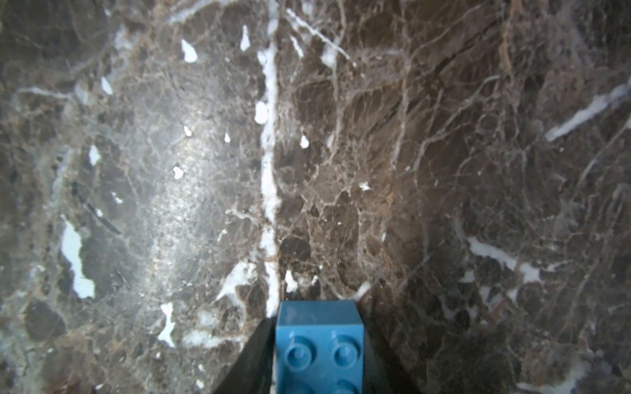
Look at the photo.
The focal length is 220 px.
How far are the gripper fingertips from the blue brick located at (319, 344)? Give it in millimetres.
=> 18
